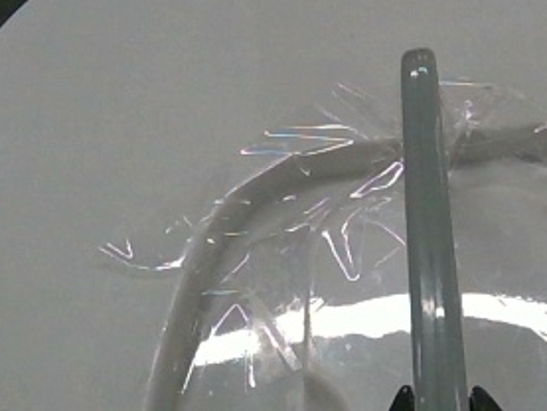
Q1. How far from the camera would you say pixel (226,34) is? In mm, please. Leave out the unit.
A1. 193

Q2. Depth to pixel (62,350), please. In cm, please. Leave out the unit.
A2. 14.2

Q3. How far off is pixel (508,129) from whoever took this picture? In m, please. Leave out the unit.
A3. 0.152

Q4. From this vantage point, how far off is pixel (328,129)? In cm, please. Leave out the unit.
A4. 16.4

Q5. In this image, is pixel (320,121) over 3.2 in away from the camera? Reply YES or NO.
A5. YES.

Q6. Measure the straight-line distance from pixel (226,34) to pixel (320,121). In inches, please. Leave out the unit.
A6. 1.6

